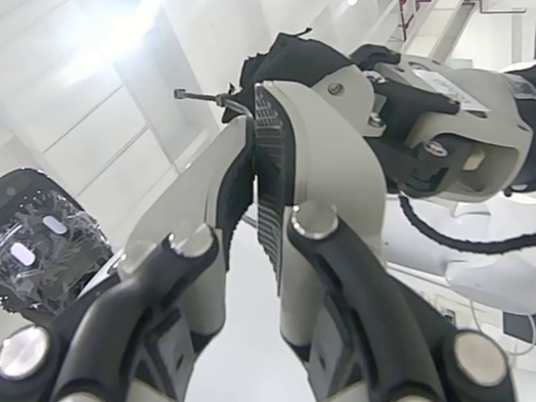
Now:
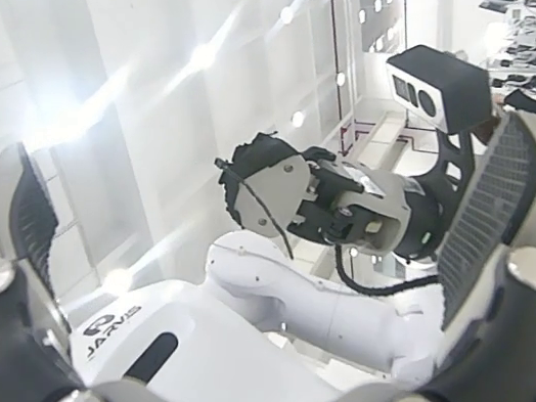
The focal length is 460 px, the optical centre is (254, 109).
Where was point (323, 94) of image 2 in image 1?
out of view
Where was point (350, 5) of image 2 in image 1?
out of view
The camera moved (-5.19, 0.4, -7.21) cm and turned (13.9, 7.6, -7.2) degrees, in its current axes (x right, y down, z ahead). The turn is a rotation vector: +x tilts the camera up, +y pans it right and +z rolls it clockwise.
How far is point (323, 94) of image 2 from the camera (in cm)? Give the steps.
Match in image 1: out of view, so can't triangulate
Estimated depth ≈ 788.9 cm
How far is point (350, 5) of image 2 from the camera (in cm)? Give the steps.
Match in image 1: out of view, so can't triangulate
Estimated depth ≈ 784.0 cm
